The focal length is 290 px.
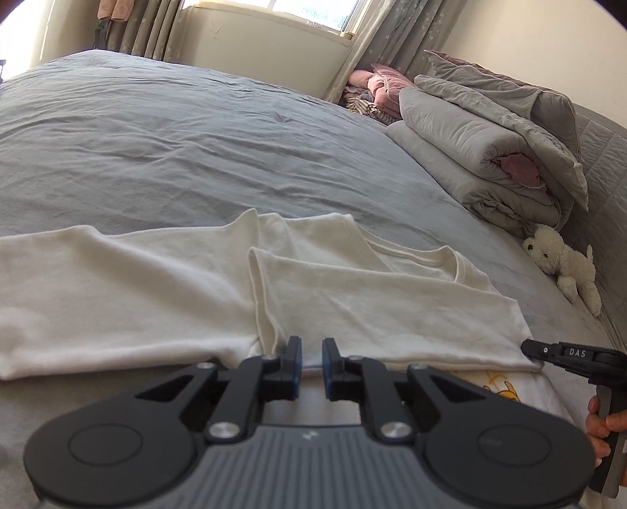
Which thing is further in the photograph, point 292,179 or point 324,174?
point 324,174

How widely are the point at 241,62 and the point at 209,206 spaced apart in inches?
87.98

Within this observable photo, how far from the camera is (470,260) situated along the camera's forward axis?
0.393 m

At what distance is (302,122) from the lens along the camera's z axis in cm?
63.5

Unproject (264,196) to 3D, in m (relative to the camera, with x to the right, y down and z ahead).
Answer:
(-0.046, -0.083, 0.294)

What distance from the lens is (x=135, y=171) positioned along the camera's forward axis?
0.782ft

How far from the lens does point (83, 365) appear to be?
10.3cm

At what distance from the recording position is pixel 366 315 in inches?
7.79

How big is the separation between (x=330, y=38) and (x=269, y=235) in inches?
92.27

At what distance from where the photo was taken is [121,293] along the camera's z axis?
0.145m

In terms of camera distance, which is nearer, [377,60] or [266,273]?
[266,273]

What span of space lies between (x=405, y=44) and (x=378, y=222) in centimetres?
230.0

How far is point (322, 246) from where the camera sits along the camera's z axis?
0.251 metres

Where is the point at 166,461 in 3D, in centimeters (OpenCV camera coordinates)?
(-2.9, 3.8, 4.5)

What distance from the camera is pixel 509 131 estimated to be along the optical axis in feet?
1.812

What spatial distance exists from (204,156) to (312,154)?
0.662ft

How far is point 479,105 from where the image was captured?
652mm

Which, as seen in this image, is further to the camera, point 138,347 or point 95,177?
point 95,177

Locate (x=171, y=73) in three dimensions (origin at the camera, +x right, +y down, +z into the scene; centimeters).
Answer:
(-46.1, -67.6, 72.5)

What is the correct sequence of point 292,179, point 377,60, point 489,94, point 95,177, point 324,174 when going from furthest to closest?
point 377,60, point 489,94, point 324,174, point 292,179, point 95,177

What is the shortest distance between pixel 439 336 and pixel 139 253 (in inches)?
8.90

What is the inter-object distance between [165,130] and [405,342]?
39.9 centimetres

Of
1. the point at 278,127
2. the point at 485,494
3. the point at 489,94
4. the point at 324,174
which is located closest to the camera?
the point at 485,494
